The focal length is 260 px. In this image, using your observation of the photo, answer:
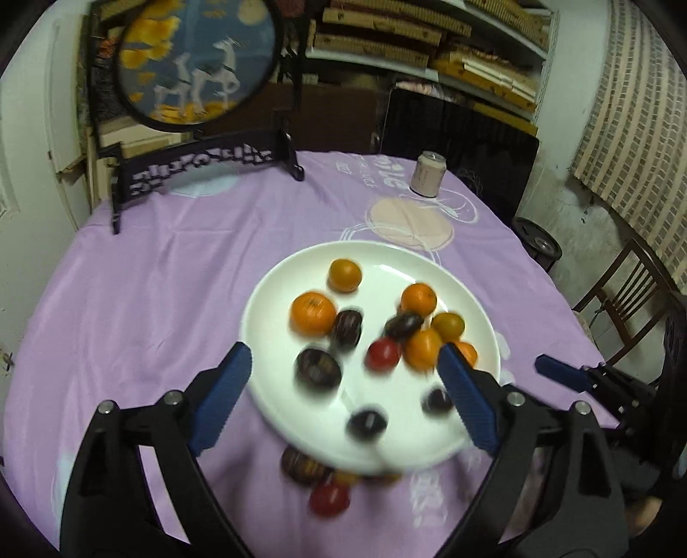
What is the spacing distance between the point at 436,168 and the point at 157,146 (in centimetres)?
114.8

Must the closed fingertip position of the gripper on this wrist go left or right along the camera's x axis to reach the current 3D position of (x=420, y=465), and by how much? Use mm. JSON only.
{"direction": "right", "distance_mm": 57}

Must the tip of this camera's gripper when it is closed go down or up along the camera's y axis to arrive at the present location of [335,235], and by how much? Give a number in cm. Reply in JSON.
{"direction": "up", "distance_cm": 8.9}

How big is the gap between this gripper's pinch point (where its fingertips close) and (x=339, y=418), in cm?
11.1

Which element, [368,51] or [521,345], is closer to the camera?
[521,345]

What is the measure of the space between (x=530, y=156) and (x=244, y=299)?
65.34 inches

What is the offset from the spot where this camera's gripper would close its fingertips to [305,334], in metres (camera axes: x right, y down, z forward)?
(-0.035, 0.023, 0.109)

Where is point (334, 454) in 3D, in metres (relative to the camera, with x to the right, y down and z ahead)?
(-0.006, 0.129, 0.155)

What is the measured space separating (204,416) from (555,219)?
5.818 ft

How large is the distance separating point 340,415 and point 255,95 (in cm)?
51.7

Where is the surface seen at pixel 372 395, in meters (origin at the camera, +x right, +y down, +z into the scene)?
(0.026, 0.111, 0.218)

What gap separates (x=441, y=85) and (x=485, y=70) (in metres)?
0.266

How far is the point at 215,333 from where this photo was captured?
0.238m

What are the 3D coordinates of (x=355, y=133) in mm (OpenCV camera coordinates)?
(54, -638, 1093)

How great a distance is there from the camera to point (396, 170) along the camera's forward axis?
2.039ft

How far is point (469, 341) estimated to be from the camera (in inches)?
10.40

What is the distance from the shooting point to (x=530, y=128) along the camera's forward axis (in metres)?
1.090

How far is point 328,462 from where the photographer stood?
148 millimetres

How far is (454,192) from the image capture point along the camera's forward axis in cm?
57.7

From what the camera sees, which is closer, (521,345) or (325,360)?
(325,360)

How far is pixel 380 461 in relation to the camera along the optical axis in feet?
0.513

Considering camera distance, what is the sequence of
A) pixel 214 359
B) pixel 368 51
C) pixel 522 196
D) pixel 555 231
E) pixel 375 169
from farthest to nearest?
pixel 522 196
pixel 555 231
pixel 368 51
pixel 375 169
pixel 214 359

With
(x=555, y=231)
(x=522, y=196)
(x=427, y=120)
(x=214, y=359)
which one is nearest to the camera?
(x=214, y=359)

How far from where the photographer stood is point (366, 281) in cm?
31.5

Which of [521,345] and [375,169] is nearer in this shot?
[521,345]

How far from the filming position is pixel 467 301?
28.8 cm

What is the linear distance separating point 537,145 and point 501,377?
1.560m
